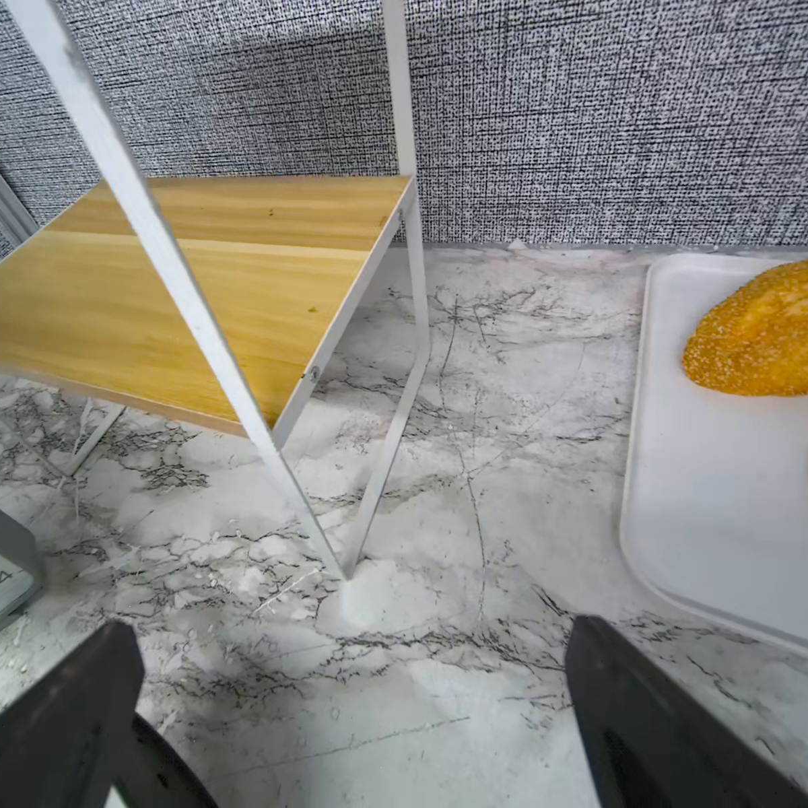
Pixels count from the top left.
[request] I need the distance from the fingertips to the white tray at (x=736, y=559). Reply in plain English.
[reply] Approximately 291 mm.
